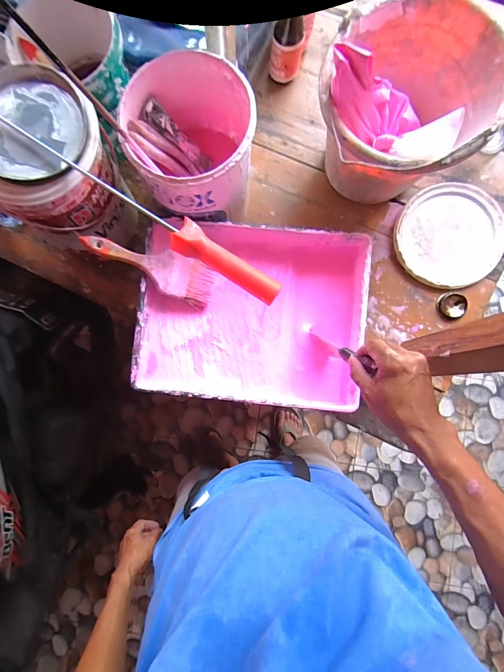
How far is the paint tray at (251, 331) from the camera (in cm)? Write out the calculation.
Edge pixels: (138, 307), (366, 328)
Physical size across the view ≈ 37.9 cm
Apparent size = √((366 − 138)² + (328 − 307)²) = 229 px
Focal length ≈ 310 px
Distance = focal length × physical size ÷ apparent size = 310 × 37.9 ÷ 229 = 51.3 cm
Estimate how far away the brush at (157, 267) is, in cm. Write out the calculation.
Edge pixels: (78, 238), (211, 289)
Physical size across the view ≈ 22.3 cm
Apparent size = √((211 − 78)² + (289 − 238)²) = 142 px
Distance = focal length × physical size ÷ apparent size = 310 × 22.3 ÷ 142 = 48.7 cm
